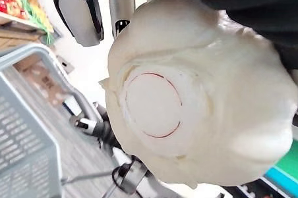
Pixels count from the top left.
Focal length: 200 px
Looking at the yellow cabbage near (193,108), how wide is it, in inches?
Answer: About 3.5 in, judging by the image.
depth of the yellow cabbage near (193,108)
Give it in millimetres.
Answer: Roughly 83 mm.
